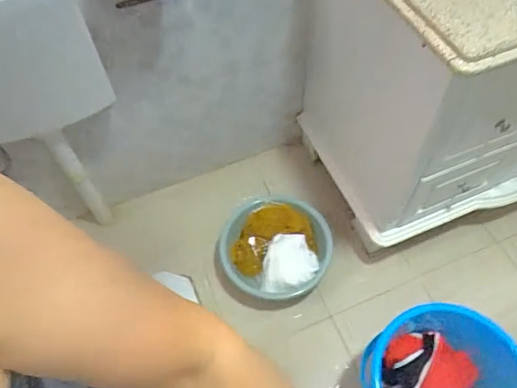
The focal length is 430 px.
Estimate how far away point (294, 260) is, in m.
1.225
